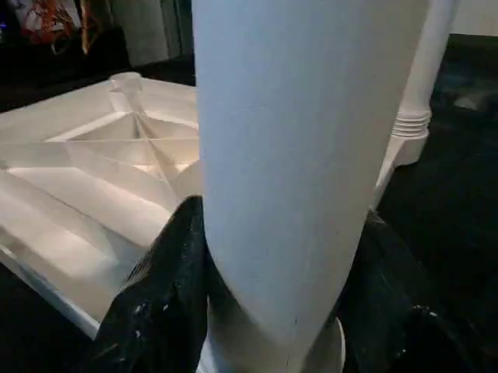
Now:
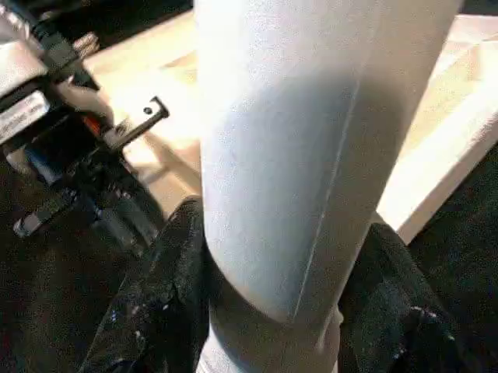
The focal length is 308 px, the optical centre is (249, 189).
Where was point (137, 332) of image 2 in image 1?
on the gripper
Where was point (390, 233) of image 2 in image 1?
on the gripper
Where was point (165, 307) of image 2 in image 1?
on the gripper
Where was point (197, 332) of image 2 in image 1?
on the gripper
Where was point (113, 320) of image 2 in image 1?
on the gripper
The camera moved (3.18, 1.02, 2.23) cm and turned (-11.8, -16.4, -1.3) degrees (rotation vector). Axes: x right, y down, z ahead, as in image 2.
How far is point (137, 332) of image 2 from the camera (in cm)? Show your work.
Same point in image 1: it moves with the camera, so can't triangulate
Estimated depth: about 4.9 cm
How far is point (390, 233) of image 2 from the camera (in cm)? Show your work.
Same point in image 1: it moves with the camera, so can't triangulate
Estimated depth: about 7.2 cm
